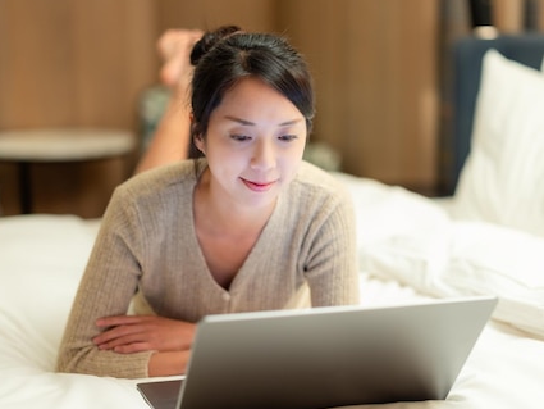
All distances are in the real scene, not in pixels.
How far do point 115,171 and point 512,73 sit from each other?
247 centimetres

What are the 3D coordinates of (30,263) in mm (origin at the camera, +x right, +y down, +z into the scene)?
(-564, 137, 2268)

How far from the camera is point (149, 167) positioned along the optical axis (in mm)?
2523

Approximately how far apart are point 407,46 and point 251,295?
2388 millimetres

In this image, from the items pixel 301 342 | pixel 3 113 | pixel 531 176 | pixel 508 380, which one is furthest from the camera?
pixel 3 113

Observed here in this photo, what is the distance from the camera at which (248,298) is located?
1.72 m

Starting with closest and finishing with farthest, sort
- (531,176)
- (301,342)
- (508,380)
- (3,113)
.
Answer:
(301,342)
(508,380)
(531,176)
(3,113)

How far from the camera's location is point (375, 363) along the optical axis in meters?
1.29

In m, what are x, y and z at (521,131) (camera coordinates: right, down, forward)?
(0.64, -0.19, 2.46)

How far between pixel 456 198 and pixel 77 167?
2327 millimetres

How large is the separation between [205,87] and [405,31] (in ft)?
8.29

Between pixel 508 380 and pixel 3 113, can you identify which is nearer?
pixel 508 380

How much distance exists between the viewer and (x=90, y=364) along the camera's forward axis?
62.3 inches

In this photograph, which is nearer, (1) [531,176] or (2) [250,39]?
(2) [250,39]

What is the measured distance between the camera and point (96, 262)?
160 centimetres

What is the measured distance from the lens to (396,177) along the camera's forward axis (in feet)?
13.3

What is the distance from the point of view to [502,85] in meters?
2.67

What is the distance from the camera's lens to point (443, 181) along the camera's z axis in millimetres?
3825

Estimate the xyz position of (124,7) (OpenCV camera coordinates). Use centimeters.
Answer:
(-69, -92, 455)

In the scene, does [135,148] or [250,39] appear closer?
[250,39]

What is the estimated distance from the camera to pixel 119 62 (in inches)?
180

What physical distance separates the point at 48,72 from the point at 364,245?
8.71 ft

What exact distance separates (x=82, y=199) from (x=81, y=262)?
7.62 feet
